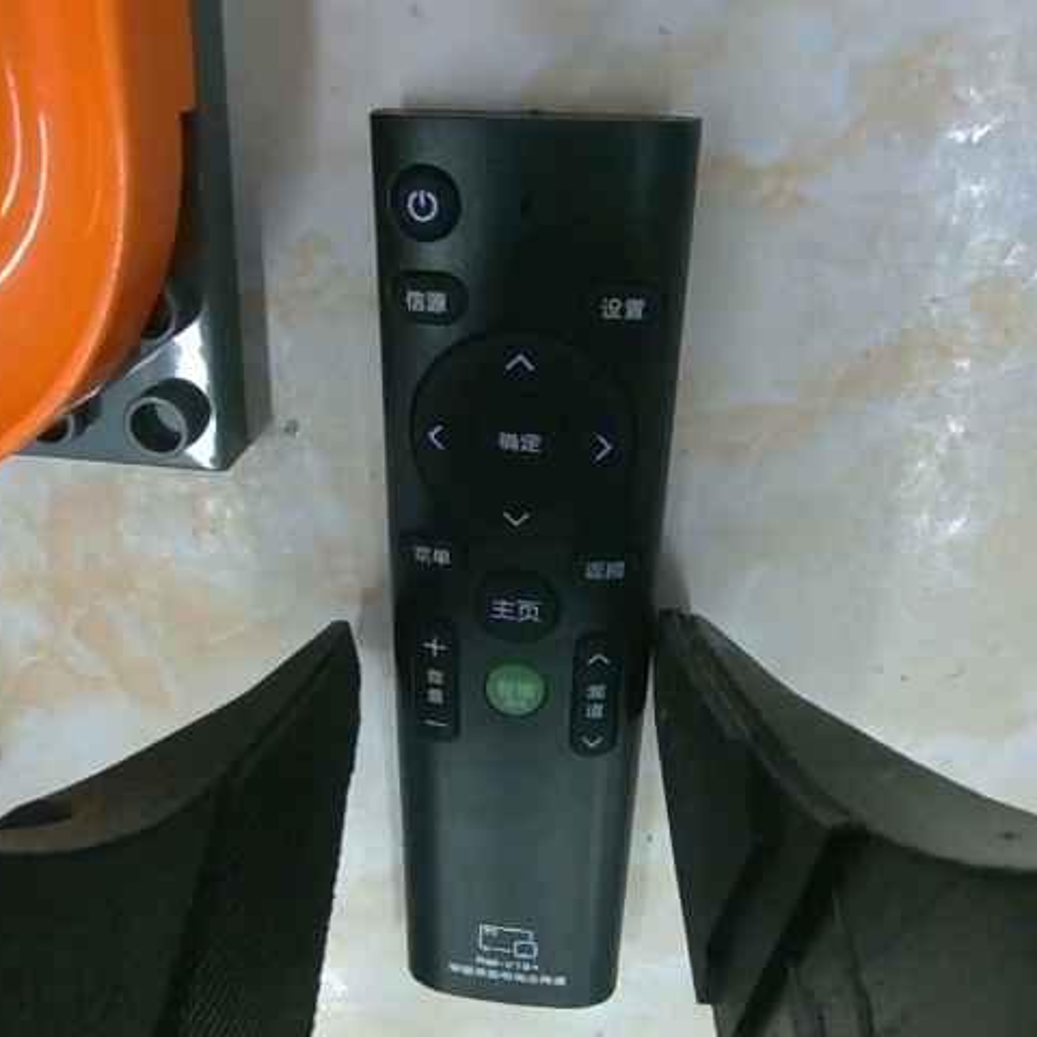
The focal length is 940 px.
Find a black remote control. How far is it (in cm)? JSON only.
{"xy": [532, 204], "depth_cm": 11.0}
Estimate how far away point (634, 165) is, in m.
0.11
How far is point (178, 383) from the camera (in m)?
0.13
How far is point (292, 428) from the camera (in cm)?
14.0
